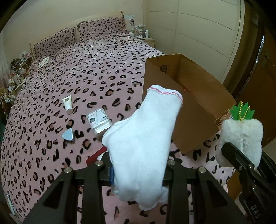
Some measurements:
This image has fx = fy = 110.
Q: Estimate how far from the lens the cream tube seen at x=67, y=105 is. Measure in centimeters.
A: About 35.0 centimetres from the camera.
Q: How much distance separates the camera from the cardboard box seen at x=189, y=110? Measure in centimeters.
A: It's about 18.5 centimetres away.
Q: Could you estimate how far point x=150, y=93 is from the camera? Measure in centimeters.
A: That's 11.5 centimetres.
Q: What's the distance from my viewpoint to point x=157, y=32? Measure in centimeters.
A: Maybe 128.1 centimetres.
Q: Which is farther away in this picture, the pink leopard-print bedspread seen at x=51, y=155 or the white sock seen at x=142, y=137?
A: The pink leopard-print bedspread, by depth.
